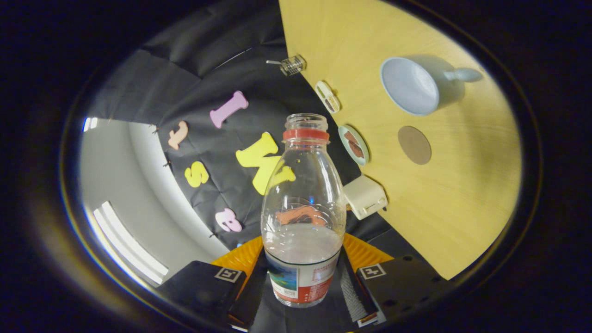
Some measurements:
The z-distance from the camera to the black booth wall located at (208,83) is 0.77 meters.
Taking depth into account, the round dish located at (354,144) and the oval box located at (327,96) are 0.24 meters apart.
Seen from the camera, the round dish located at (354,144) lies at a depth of 0.56 meters.
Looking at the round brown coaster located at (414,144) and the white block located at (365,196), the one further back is the white block.
